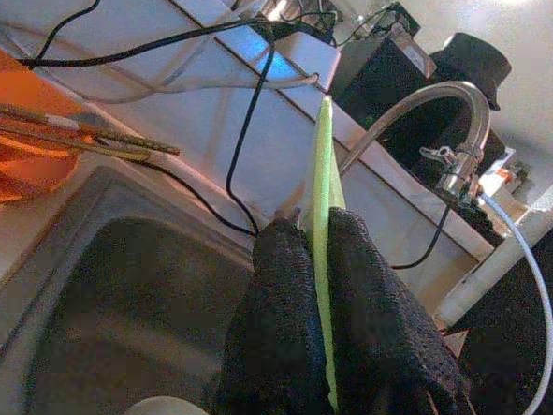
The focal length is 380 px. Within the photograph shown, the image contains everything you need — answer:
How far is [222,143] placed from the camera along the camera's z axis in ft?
1.639

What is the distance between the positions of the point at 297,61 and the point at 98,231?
0.296 m

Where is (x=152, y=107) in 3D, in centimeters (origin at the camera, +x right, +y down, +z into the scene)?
(-15.1, -12.2, 46.3)

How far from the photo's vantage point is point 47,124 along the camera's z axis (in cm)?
30.2

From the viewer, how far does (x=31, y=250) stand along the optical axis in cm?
26.5

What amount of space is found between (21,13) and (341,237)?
0.462 m

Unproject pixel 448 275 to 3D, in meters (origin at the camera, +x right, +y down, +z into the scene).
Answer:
(0.315, 0.126, 0.686)

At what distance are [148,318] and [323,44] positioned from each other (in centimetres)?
39.7

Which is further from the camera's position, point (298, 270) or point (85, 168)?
point (85, 168)

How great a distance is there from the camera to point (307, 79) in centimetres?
46.1

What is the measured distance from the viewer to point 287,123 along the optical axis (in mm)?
501

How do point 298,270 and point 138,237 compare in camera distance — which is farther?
point 138,237

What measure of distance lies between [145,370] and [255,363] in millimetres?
459

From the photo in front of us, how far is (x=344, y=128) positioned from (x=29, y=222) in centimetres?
37.8

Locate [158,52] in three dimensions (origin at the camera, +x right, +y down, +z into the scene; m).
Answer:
(-0.135, -0.176, 0.431)

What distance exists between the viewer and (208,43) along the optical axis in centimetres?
43.6

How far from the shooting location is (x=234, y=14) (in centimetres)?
41.7

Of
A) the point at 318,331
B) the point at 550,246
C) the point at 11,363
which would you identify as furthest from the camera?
the point at 550,246

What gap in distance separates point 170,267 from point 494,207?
0.360 metres

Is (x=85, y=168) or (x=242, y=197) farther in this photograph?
(x=242, y=197)

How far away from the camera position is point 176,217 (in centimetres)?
45.1

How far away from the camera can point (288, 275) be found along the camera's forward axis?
0.234 ft

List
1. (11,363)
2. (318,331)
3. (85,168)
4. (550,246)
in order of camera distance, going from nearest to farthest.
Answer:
(318,331) → (11,363) → (85,168) → (550,246)
